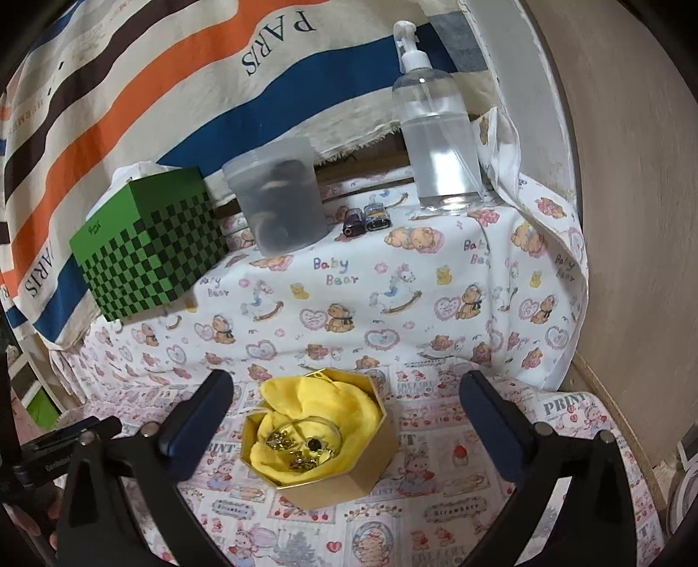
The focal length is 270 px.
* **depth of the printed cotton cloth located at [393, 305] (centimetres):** 23.7
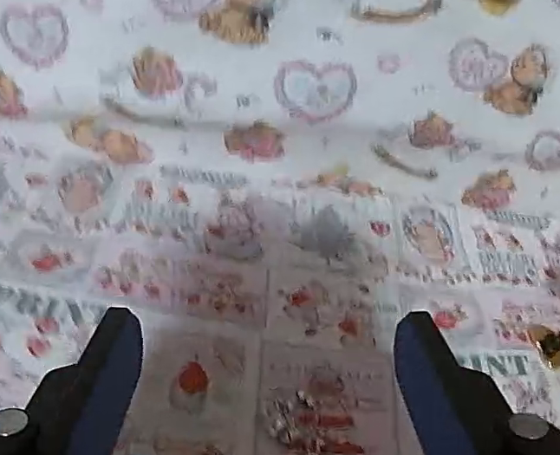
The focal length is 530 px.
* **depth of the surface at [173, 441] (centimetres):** 16.8
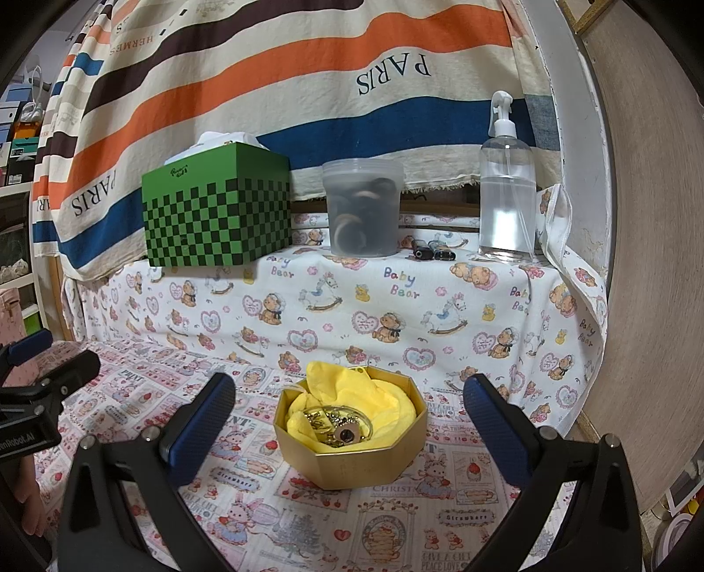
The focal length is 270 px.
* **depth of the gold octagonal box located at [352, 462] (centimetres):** 14.8
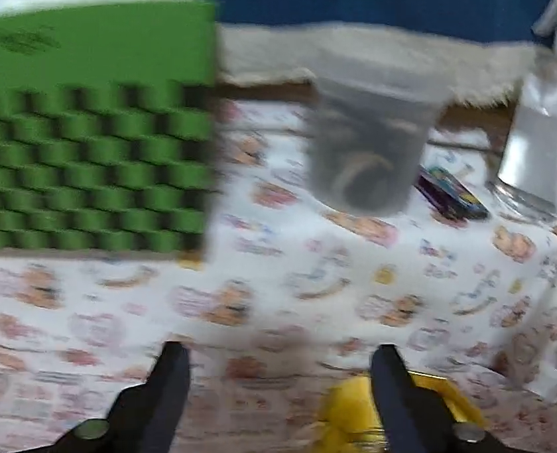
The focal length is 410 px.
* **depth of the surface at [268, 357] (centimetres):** 29.9
